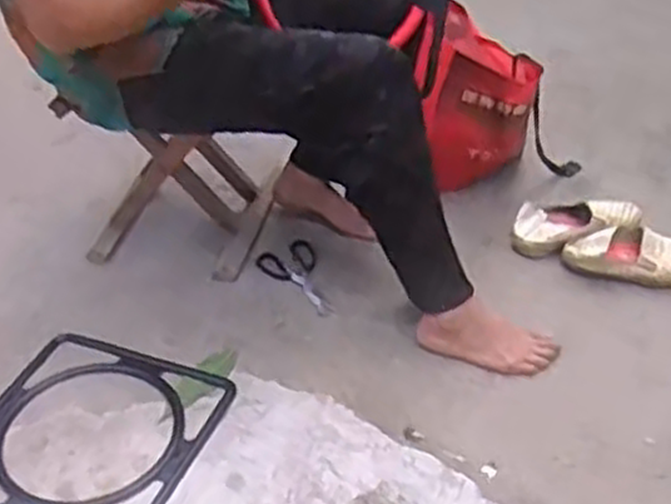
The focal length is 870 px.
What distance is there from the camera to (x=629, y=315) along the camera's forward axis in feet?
4.46

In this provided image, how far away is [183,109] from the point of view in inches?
49.88

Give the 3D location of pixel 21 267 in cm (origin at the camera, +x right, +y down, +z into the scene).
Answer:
(-52.4, 2.8, 145.3)

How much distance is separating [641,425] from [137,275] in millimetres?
831

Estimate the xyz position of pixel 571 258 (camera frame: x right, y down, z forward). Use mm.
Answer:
(391, 14, 1448)

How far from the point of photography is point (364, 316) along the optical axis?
133.8 centimetres

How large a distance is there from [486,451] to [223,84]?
24.61 inches

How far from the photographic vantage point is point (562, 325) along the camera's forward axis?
1338mm

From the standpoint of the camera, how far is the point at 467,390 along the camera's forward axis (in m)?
1.25

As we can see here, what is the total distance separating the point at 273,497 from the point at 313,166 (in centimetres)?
59.3

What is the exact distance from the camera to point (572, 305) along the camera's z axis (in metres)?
1.38

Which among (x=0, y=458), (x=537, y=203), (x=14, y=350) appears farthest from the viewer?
(x=537, y=203)

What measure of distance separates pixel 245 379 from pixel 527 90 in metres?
0.65

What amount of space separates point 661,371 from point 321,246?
1.890 ft

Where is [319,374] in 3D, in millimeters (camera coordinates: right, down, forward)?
(-23, 180, 1264)

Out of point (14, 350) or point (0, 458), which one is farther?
point (14, 350)

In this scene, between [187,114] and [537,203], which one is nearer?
[187,114]

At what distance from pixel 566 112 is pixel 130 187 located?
88.5 centimetres

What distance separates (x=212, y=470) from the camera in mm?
1141

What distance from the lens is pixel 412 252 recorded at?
1241mm

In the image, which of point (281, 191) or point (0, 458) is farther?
point (281, 191)

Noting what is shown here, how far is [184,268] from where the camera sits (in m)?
1.46

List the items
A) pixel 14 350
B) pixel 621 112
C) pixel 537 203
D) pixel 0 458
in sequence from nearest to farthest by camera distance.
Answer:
pixel 0 458 < pixel 14 350 < pixel 537 203 < pixel 621 112
